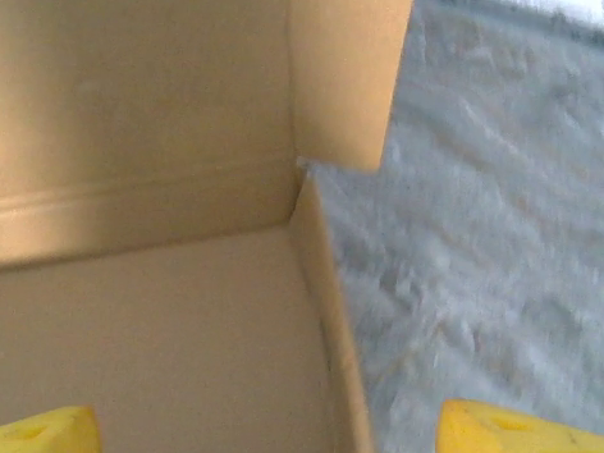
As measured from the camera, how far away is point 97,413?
278 mm

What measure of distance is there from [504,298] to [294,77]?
17.2cm

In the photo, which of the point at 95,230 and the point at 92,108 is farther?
the point at 95,230

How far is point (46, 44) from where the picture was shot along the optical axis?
0.178 metres

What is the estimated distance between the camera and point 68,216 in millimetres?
268

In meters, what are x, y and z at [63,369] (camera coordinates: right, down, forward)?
(-0.141, 0.084, 0.282)

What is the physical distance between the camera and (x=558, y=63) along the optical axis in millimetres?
356

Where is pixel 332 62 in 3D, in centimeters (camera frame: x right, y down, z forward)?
(1.1, -6.4, 19.7)

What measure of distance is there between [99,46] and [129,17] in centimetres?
1.8

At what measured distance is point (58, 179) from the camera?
24.1 centimetres

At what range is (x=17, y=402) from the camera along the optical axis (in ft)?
0.870

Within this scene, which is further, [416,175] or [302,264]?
[416,175]

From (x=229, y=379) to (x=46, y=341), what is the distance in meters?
0.114

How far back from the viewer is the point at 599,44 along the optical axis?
36.3cm

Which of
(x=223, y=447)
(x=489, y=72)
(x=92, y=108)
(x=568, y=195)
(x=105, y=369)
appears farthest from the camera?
(x=489, y=72)

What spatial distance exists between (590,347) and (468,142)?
0.141m

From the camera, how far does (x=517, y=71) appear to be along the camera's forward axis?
1.170 ft

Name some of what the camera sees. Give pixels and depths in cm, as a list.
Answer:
- corner wall [344,443]: 24.3 cm
